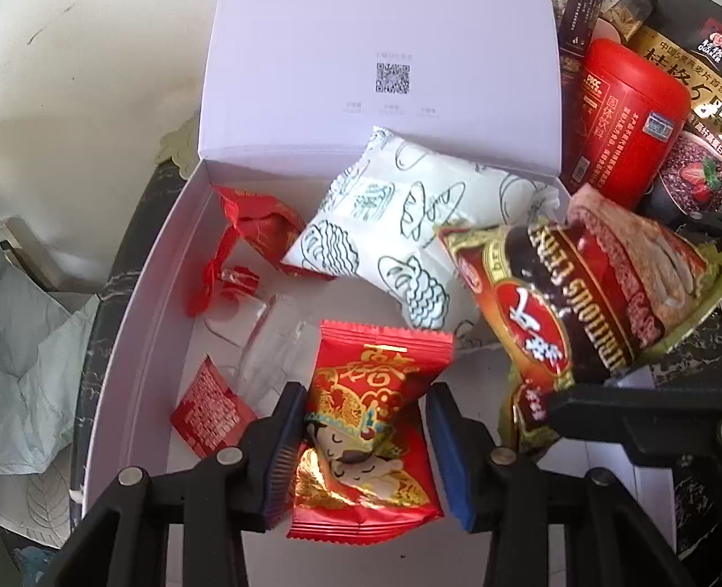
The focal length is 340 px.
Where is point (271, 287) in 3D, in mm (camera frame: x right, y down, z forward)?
(-47, -3, 176)

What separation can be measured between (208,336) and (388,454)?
0.113 metres

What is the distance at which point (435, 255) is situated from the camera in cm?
11.1

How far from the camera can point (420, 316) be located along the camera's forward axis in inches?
4.73

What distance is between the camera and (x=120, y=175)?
39.6 cm

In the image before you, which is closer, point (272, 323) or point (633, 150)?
point (272, 323)

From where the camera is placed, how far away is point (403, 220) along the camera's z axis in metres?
0.117

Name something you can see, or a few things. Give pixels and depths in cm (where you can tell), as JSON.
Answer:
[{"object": "red snack packet", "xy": [368, 432], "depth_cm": 9.6}, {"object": "clear wrapper", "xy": [272, 342]}, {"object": "red canister", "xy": [629, 126], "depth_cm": 17.6}, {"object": "white patterned pouch", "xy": [407, 230], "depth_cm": 11.5}, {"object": "red wrapper", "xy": [260, 226], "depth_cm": 15.9}, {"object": "small red sachet", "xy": [210, 415], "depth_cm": 13.2}]

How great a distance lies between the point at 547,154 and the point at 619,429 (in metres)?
0.180

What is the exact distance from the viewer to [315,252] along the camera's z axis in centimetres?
14.5

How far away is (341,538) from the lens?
84 millimetres

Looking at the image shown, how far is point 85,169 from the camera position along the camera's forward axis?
0.366m

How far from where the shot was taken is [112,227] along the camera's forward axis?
0.468 m

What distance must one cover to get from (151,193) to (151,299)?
17.4 centimetres

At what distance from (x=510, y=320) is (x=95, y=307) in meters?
0.589

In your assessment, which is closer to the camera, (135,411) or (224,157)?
(135,411)

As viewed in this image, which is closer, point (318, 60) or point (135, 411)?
point (135, 411)

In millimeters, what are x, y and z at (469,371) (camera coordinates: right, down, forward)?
(55, 40, 167)
